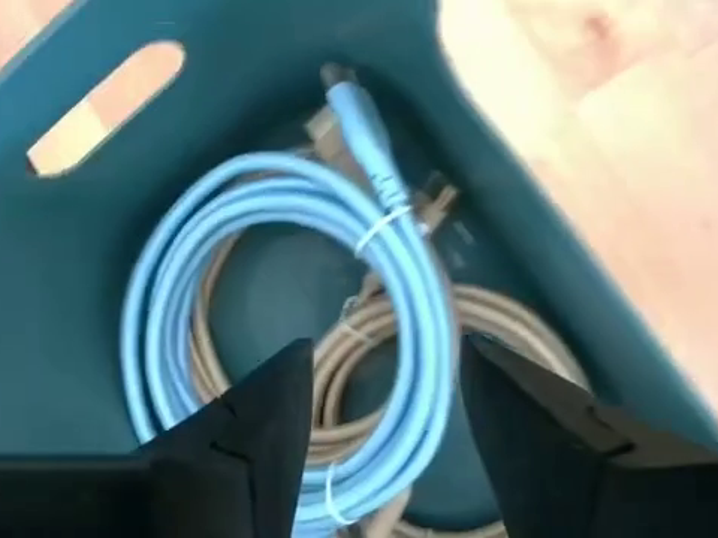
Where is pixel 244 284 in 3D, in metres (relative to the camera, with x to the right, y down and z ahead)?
(-0.055, 0.007, 0.227)

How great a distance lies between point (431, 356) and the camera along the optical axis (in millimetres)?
161

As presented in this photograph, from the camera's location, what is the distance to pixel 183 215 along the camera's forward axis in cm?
19.7

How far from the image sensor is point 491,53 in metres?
0.218

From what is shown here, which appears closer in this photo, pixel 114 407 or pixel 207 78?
pixel 207 78

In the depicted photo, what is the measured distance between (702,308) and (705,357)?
0.87 inches

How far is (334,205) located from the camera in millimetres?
173

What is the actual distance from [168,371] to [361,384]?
84 millimetres

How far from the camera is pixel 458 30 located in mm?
219

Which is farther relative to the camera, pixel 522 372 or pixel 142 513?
pixel 522 372

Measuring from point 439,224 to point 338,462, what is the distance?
108 mm

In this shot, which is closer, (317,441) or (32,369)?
(32,369)

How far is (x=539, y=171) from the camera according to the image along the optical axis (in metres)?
0.219

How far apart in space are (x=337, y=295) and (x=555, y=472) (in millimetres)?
161

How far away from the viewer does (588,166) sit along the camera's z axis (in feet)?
0.712

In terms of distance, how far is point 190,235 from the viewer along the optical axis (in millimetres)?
194

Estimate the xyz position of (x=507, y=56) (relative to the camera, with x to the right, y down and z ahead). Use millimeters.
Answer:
(66, -95, 217)

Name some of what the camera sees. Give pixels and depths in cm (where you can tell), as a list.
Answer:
- teal bin [36, 284]: 17.2 cm
- light blue cable coil [290, 269]
- beige coil [510, 323]: 19.1 cm
